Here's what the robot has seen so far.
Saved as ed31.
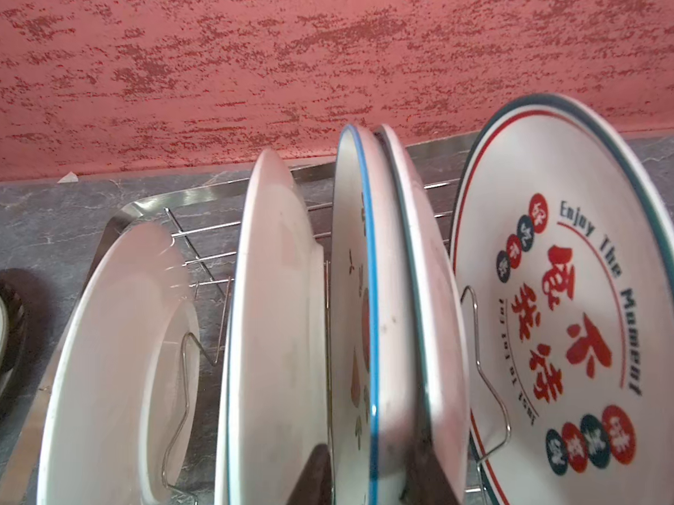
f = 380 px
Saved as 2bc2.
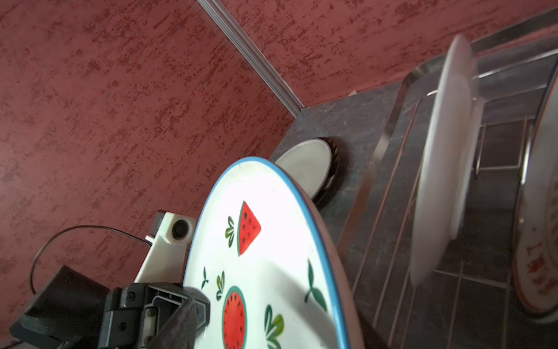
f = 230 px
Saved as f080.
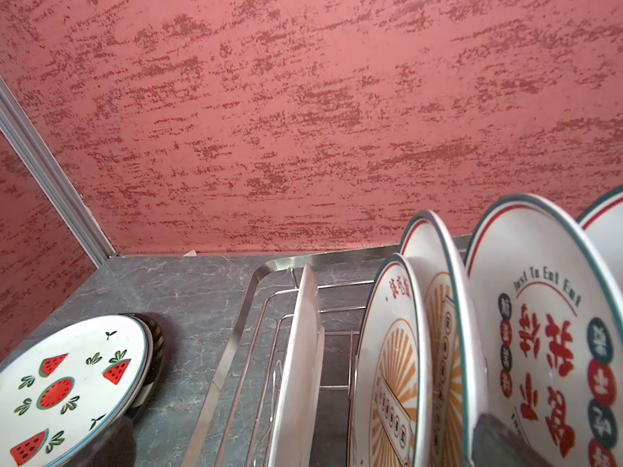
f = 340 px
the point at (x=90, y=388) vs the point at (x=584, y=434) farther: the point at (x=90, y=388)
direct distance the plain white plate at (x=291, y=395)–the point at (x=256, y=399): 224 mm
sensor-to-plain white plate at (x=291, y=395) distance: 161 mm
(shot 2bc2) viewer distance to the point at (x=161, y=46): 601 mm
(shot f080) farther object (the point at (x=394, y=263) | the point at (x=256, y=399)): the point at (x=256, y=399)
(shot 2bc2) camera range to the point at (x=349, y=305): 65 mm
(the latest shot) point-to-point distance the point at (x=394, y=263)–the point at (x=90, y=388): 386 mm
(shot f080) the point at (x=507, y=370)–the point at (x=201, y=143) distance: 463 mm
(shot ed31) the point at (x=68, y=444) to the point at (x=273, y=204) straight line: 106 mm
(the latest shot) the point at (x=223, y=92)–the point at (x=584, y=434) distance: 461 mm
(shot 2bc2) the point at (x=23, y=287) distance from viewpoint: 477 mm
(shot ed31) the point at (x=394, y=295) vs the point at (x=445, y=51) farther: the point at (x=445, y=51)
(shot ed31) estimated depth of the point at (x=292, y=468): 121 mm
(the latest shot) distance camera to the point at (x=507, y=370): 189 mm
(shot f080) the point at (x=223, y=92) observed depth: 454 mm
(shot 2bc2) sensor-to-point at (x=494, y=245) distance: 228 mm
